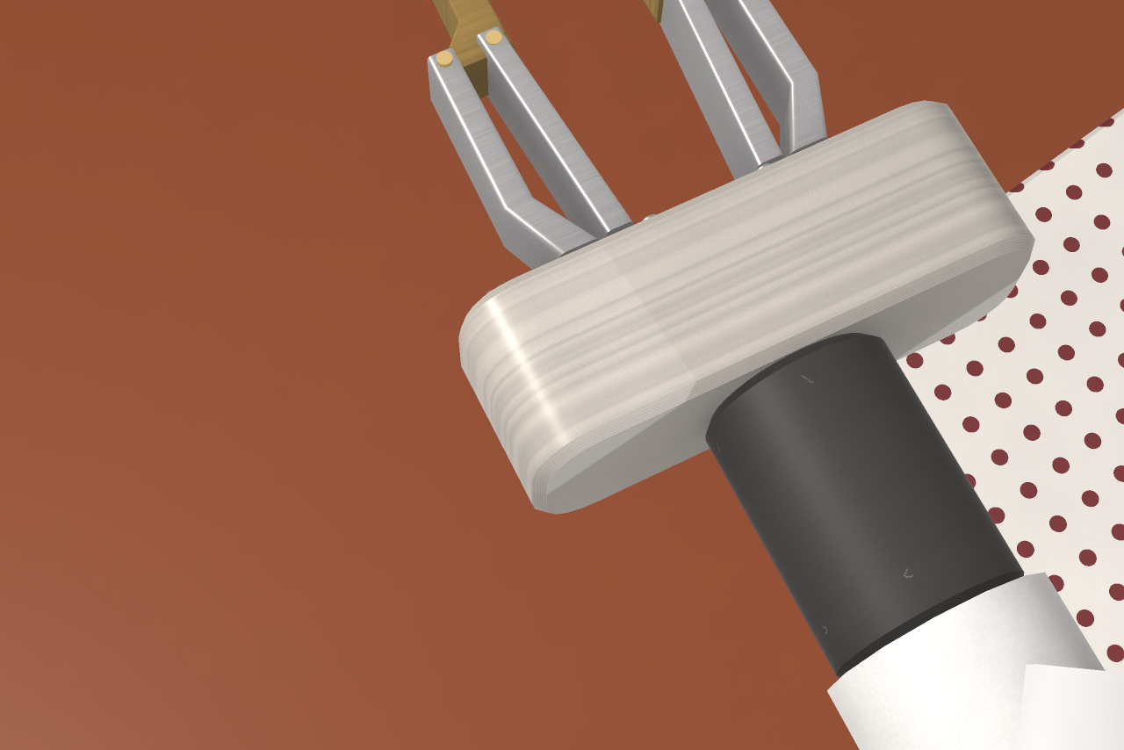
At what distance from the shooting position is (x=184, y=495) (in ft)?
5.234

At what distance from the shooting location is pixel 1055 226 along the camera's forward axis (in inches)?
25.77

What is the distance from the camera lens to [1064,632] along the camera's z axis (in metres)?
0.456

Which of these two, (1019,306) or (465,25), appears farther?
(1019,306)

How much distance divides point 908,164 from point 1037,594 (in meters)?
0.117

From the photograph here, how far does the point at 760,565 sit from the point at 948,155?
1.103 meters

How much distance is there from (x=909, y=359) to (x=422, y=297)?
1.054 m

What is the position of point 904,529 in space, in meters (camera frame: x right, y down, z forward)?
(0.083, 0.037, 0.461)

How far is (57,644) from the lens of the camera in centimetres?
155.0

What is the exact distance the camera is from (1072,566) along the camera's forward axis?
24.09 inches

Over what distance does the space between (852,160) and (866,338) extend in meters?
0.048

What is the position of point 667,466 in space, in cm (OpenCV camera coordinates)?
(2.9, 2.5, 51.9)

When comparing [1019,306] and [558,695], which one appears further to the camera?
[558,695]

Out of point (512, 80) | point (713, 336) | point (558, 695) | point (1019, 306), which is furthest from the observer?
point (558, 695)

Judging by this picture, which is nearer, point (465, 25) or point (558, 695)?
point (465, 25)

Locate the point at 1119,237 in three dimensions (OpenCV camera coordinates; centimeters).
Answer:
(19.1, -4.7, 65.3)

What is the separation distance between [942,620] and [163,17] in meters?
1.440

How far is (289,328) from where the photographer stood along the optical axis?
5.413ft

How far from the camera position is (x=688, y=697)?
1.539m

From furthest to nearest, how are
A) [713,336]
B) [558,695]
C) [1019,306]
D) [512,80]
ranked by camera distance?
[558,695]
[1019,306]
[512,80]
[713,336]

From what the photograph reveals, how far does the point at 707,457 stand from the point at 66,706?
56.2cm

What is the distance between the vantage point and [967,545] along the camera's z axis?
462mm

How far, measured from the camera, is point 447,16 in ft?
1.786
